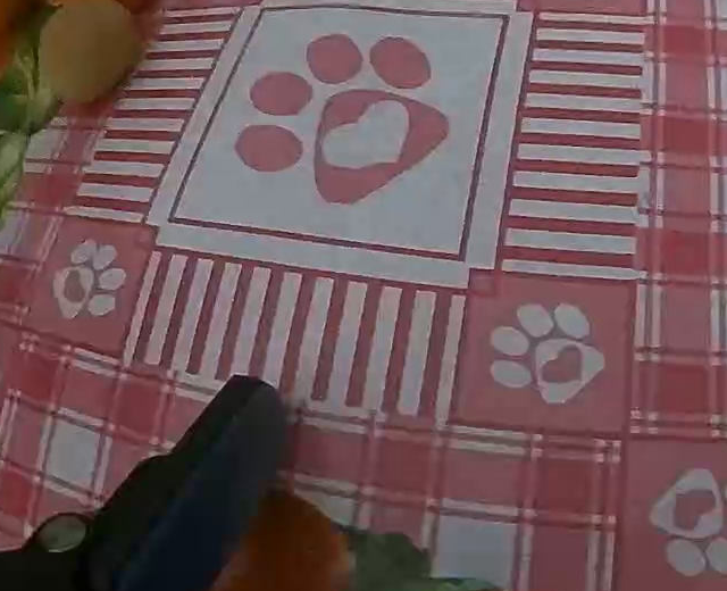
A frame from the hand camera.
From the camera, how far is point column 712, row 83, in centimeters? 12.8 cm
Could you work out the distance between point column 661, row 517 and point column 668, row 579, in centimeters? 1.0 cm
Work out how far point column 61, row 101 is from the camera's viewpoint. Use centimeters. 17.7 cm
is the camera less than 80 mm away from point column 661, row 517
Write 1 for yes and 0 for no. 0
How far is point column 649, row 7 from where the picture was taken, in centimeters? 14.0 cm
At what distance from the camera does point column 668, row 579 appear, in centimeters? 9.7 cm
